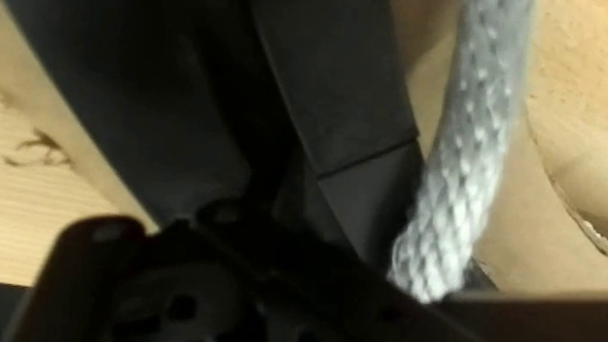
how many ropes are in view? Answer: one
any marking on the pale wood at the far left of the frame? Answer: Yes, there's a dark, irregular knot-like mark on it.
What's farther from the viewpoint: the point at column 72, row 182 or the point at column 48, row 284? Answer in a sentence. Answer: In this photo, of the point at column 72, row 182 and the point at column 48, row 284, the more distant one is the point at column 72, row 182.
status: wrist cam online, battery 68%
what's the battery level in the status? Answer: 68%
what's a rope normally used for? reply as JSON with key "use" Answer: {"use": "tying, pulling or securing things"}
